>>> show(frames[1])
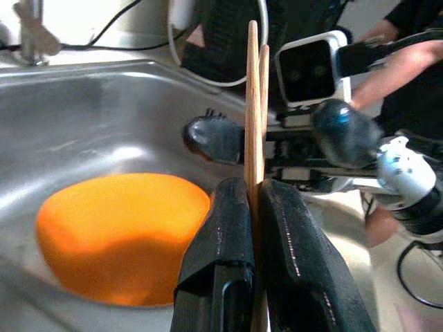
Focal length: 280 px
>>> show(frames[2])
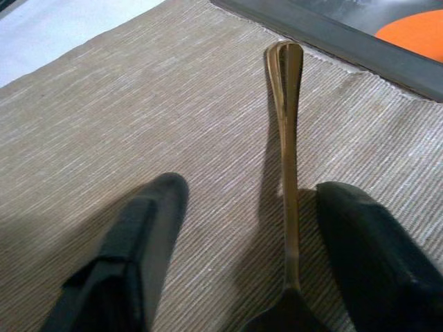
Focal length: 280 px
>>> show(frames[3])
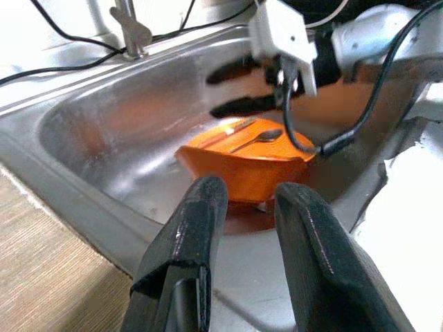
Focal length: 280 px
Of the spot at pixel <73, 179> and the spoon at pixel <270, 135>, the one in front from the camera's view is the spot at pixel <73, 179>.
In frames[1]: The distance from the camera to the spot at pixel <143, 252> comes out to 12.9 inches.
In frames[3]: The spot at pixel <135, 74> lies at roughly 17.0 inches from the camera.
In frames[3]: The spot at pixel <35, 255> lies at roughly 6.6 inches from the camera.
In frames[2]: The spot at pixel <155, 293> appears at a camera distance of 2.9 inches.
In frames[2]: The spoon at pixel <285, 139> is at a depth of 4.8 inches.
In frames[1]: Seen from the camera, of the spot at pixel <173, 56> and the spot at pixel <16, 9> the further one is the spot at pixel <173, 56>.
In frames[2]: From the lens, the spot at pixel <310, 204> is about 4.2 inches away.
